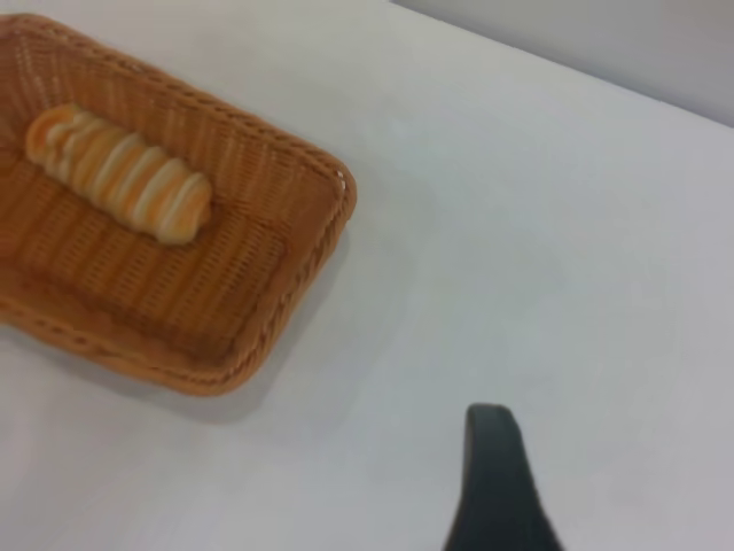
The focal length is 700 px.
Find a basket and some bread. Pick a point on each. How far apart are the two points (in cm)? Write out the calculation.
Basket: at (187, 318), depth ~ 51.9 cm
Bread: at (129, 178), depth ~ 50.9 cm
Offset across the image ~ 11.0 cm
Depth offset = 51.9 - 50.9 = 1.0 cm
Distance = sqrt(offset across the image**2 + depth offset**2) = sqrt(11.0**2 + 1.0**2) = 11.0 cm
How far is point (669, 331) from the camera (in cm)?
59.3
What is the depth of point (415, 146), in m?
0.628
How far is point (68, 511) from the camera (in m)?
0.465
